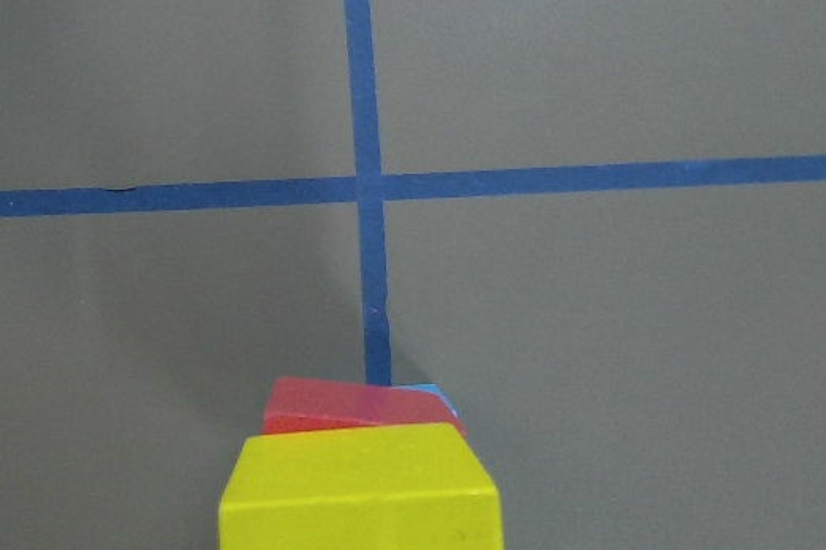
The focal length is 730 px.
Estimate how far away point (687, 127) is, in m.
0.285
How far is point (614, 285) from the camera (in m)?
0.282
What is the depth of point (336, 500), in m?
0.145
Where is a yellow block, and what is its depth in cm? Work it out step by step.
Location: (383, 503)
Edges: (222, 502), (499, 502)
Apparent size = 499 - 222 = 277 px
True size ≈ 5.5 cm
Depth = focal length × true size / apparent size = 730 × 5.5 / 277 = 14.5 cm
